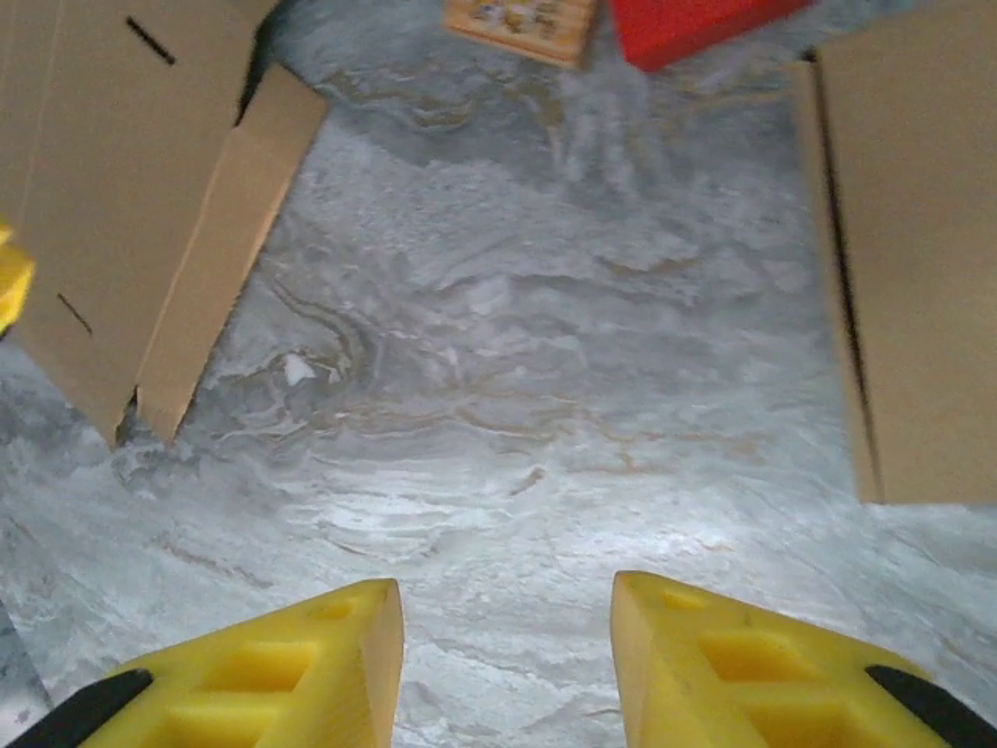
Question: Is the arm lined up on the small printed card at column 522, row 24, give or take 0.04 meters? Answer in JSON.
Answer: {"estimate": false}

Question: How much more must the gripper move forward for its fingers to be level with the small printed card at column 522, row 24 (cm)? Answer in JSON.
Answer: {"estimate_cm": 19.3}

